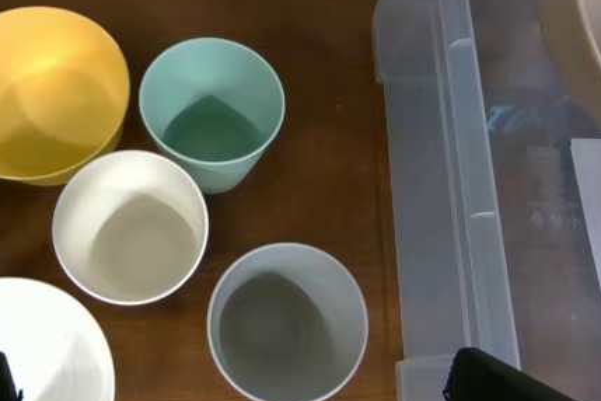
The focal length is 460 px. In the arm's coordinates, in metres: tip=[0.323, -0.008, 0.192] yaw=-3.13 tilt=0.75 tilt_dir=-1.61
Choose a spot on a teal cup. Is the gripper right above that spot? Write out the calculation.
Teal cup: pixel (210, 112)
Going straight down, the gripper lands at: (220, 362)
Offset right in the picture ≈ -0.008 m
Offset up in the picture ≈ 0.164 m
Picture right, in the arm's axes = (cos(yaw), sin(yaw)) = (cos(-3.13), sin(-3.13)) = (-1.000, -0.012)
Picture up, in the arm's axes = (-sin(yaw), cos(yaw)) = (0.012, -1.000)
Move = offset right × picture right + offset up × picture up = -0.008 × (-1.000, -0.012) + 0.164 × (0.012, -1.000) = (0.010, -0.164) m
Goal = tip + move = (0.323, -0.008) + (0.010, -0.164) = (0.333, -0.172) m
Length of the move = √(0.010² + (-0.164)²) = 0.164 m
Lined up (within 0.02 m)? 0.164 ≥ 0.02, so no
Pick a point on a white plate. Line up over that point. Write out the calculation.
White plate: pixel (46, 328)
Going straight down, the gripper lands at: (220, 362)
Offset right in the picture ≈ -0.105 m
Offset up in the picture ≈ 0.017 m
Picture right, in the arm's axes = (cos(yaw), sin(yaw)) = (cos(-3.13), sin(-3.13)) = (-1.000, -0.012)
Picture up, in the arm's axes = (-sin(yaw), cos(yaw)) = (0.012, -1.000)
Move = offset right × picture right + offset up × picture up = -0.105 × (-1.000, -0.012) + 0.017 × (0.012, -1.000) = (0.105, -0.016) m
Goal = tip + move = (0.323, -0.008) + (0.105, -0.016) = (0.428, -0.024) m
Length of the move = √(0.105² + (-0.016)²) = 0.106 m
Already lined up (within 0.02 m)? 0.106 ≥ 0.02, so no
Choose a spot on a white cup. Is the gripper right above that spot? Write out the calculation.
White cup: pixel (130, 227)
Going straight down, the gripper lands at: (220, 362)
Offset right in the picture ≈ -0.060 m
Offset up in the picture ≈ 0.084 m
Picture right, in the arm's axes = (cos(yaw), sin(yaw)) = (cos(-3.13), sin(-3.13)) = (-1.000, -0.012)
Picture up, in the arm's axes = (-sin(yaw), cos(yaw)) = (0.012, -1.000)
Move = offset right × picture right + offset up × picture up = -0.060 × (-1.000, -0.012) + 0.084 × (0.012, -1.000) = (0.061, -0.083) m
Goal = tip + move = (0.323, -0.008) + (0.061, -0.083) = (0.384, -0.091) m
Length of the move = √(0.061² + (-0.083)²) = 0.103 m
Lined up (within 0.02 m)? 0.103 ≥ 0.02, so no
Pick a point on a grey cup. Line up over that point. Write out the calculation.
Grey cup: pixel (287, 324)
Going straight down, the gripper lands at: (220, 362)
Offset right in the picture ≈ 0.044 m
Offset up in the picture ≈ 0.022 m
Picture right, in the arm's axes = (cos(yaw), sin(yaw)) = (cos(-3.13), sin(-3.13)) = (-1.000, -0.012)
Picture up, in the arm's axes = (-sin(yaw), cos(yaw)) = (0.012, -1.000)
Move = offset right × picture right + offset up × picture up = 0.044 × (-1.000, -0.012) + 0.022 × (0.012, -1.000) = (-0.044, -0.023) m
Goal = tip + move = (0.323, -0.008) + (-0.044, -0.023) = (0.279, -0.031) m
Length of the move = √((-0.044)² + (-0.023)²) = 0.050 m
Already lined up (within 0.02 m)? 0.050 ≥ 0.02, so no
